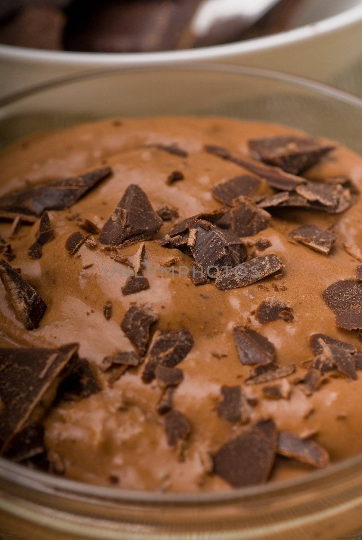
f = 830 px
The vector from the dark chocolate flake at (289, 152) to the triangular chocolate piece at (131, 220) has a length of 5.5 cm.
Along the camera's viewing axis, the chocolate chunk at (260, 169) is 22.0 cm out.
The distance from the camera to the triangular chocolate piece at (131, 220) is 19.6 cm.
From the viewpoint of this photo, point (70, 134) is 24.5 cm away.
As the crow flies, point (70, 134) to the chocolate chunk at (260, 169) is 6.1 cm.
